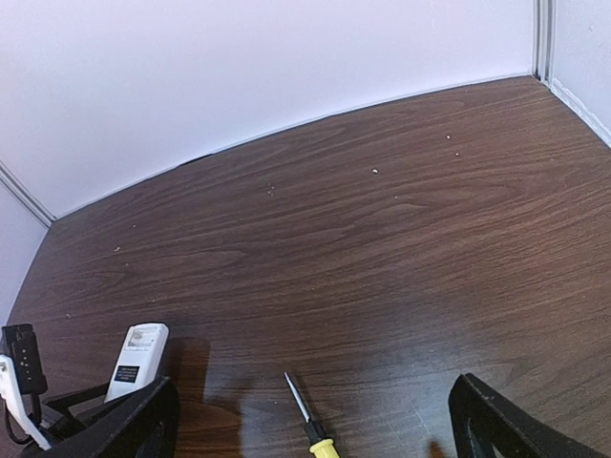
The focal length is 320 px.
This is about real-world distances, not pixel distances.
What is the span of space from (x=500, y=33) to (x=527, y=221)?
0.350m

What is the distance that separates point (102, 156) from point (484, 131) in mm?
685

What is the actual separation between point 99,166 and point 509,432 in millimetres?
738

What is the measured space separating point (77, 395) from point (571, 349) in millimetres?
429

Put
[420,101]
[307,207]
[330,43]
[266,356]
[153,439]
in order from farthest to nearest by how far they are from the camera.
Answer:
[420,101]
[330,43]
[307,207]
[266,356]
[153,439]

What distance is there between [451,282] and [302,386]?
15.9cm

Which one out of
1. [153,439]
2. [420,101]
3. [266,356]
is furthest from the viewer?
[420,101]

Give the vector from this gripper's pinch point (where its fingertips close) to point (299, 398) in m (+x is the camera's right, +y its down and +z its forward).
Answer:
(-0.011, 0.086, 0.148)

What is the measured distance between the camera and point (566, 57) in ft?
1.178

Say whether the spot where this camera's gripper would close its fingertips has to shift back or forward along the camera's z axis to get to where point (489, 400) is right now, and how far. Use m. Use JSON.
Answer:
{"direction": "back", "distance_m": 0.021}

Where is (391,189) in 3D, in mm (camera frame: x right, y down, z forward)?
(94, -43, 364)

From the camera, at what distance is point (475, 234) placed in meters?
0.291

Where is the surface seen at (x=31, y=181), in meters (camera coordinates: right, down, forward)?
(-0.688, -0.112, 0.590)

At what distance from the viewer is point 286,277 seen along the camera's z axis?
1.085 feet

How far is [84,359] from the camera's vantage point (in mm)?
338

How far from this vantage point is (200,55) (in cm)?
44.0

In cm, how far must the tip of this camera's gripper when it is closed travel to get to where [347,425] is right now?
16.4

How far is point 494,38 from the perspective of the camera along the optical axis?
0.411 metres

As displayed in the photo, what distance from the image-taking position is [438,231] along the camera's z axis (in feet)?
1.009

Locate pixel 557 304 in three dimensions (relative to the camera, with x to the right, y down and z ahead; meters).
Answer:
(0.213, 0.067, 0.218)

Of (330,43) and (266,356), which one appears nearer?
(266,356)

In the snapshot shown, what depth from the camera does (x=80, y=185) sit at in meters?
0.611

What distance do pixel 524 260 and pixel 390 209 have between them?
0.499ft

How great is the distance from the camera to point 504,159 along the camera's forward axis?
33.8cm

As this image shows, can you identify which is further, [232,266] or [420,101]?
[420,101]

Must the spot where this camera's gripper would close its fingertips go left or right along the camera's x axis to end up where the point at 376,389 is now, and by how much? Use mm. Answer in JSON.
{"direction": "right", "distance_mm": 51}
